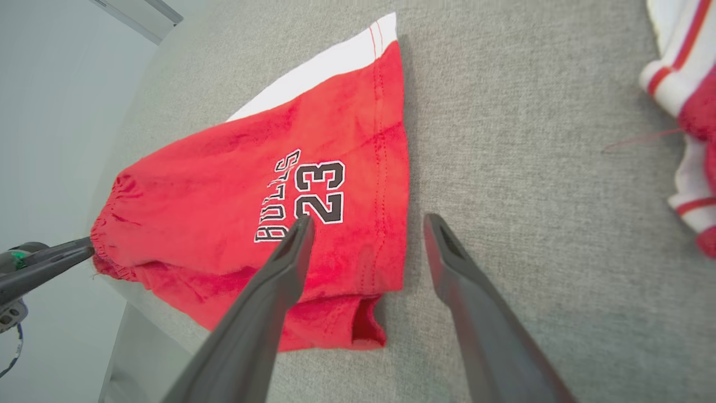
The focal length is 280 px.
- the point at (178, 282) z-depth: 21 centimetres.
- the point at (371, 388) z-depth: 14 centimetres.
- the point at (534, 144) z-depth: 11 centimetres.
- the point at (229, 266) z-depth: 17 centimetres.
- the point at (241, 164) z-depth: 20 centimetres.
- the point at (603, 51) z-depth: 11 centimetres.
